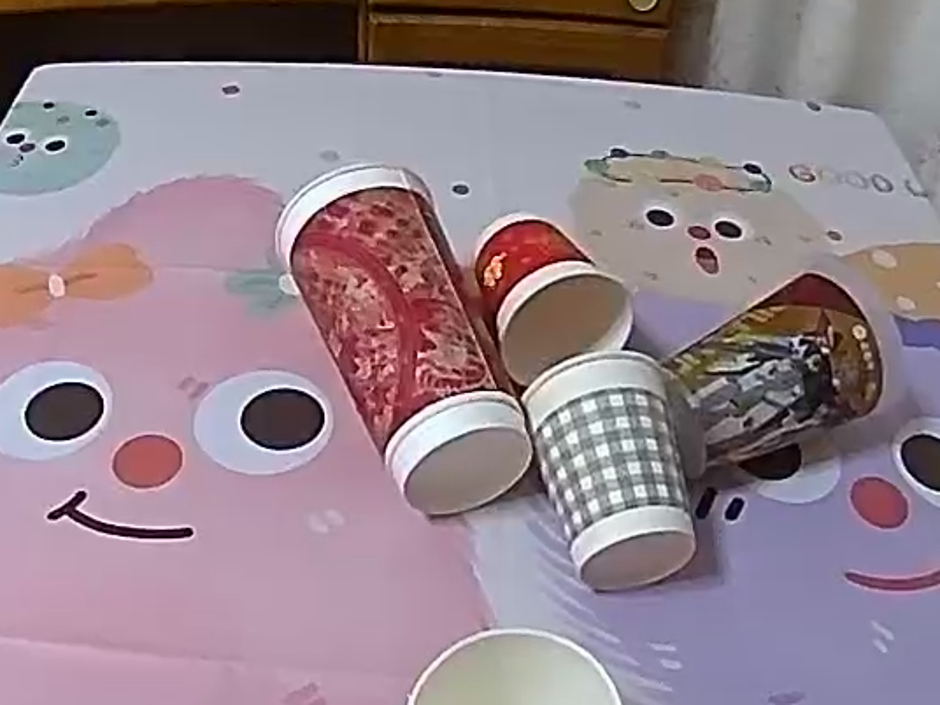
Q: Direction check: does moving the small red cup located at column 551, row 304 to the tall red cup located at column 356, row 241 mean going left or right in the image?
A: left
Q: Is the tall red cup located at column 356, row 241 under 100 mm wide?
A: Yep
